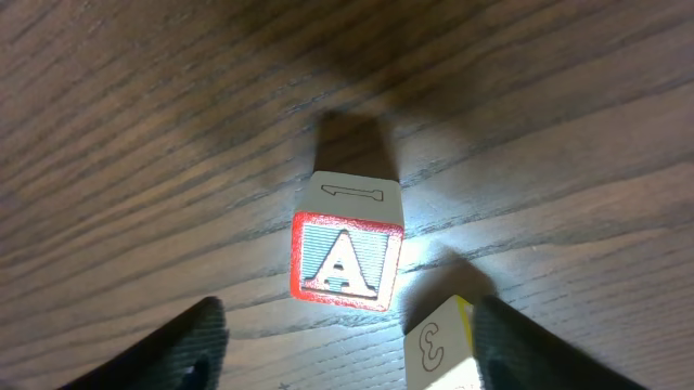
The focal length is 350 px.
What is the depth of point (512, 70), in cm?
10.0
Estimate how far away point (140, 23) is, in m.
0.105
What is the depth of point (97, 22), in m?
0.106
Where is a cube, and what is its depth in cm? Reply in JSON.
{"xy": [348, 225], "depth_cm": 9.1}
